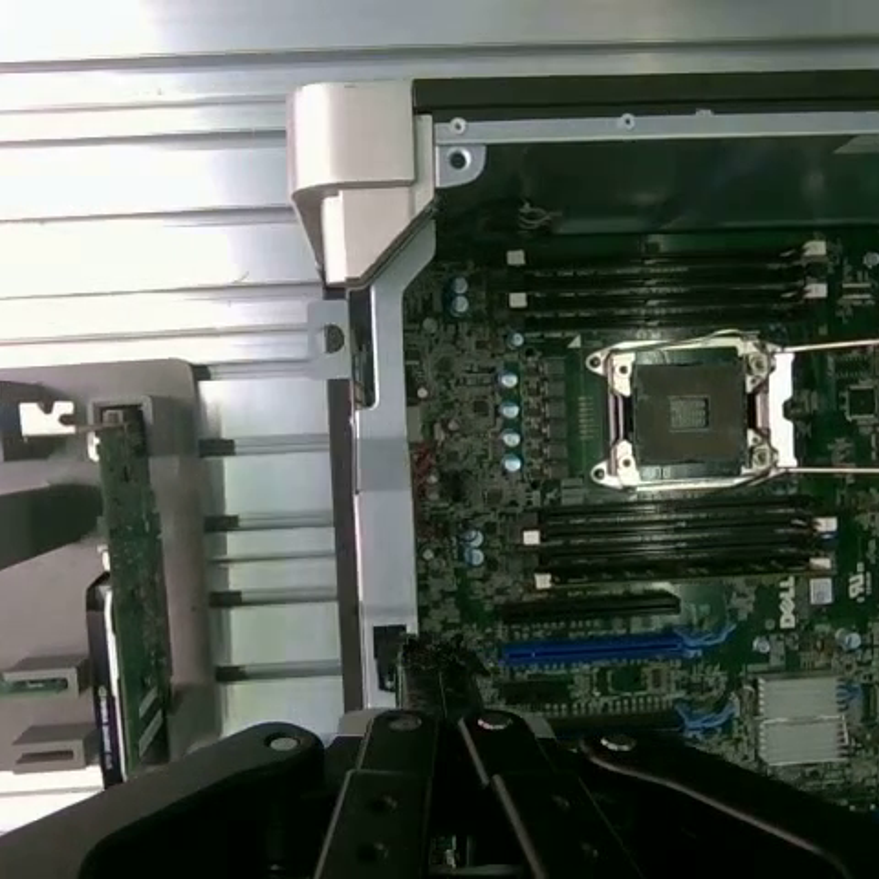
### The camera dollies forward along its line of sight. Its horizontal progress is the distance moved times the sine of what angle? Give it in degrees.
4

